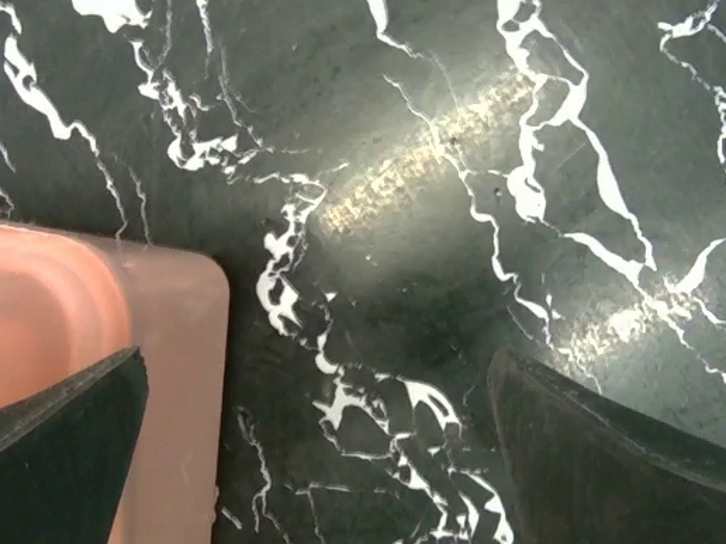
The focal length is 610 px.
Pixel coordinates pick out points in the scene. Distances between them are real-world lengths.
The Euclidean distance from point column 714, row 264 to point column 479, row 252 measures 8 centimetres.
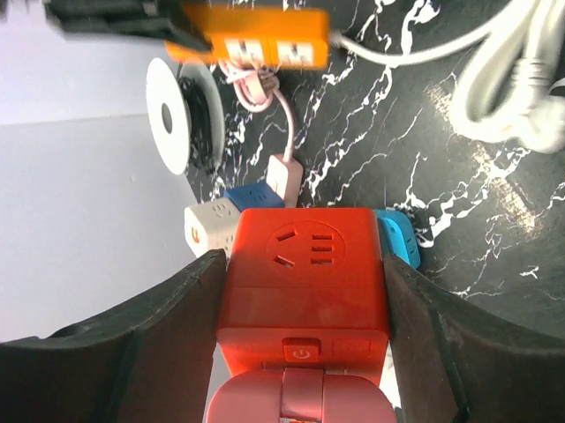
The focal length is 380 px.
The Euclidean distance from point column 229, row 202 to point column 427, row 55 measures 28 centimetres.
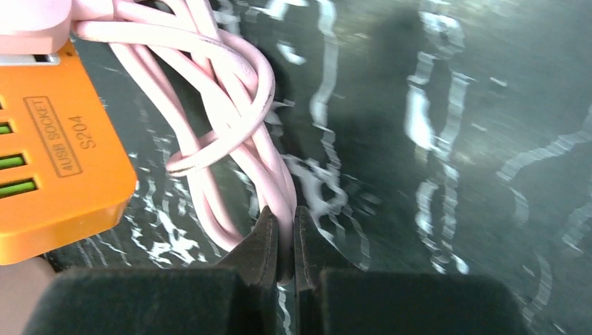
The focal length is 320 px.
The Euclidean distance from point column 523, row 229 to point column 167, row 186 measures 19 centimetres.
